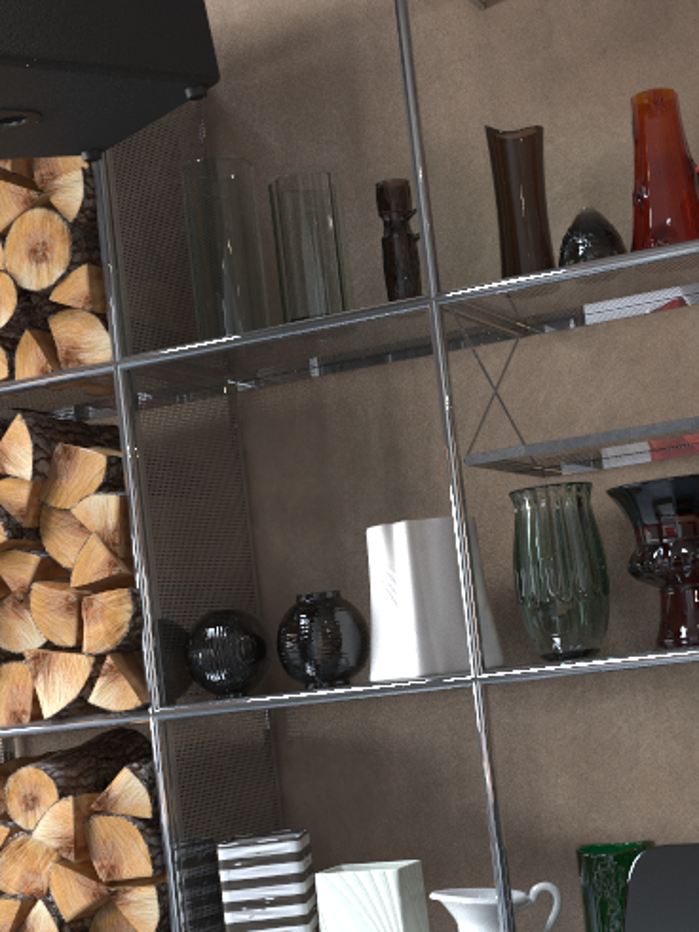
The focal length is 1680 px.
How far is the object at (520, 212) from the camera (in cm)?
259.8
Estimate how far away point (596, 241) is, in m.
2.499
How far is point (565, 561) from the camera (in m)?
2.493
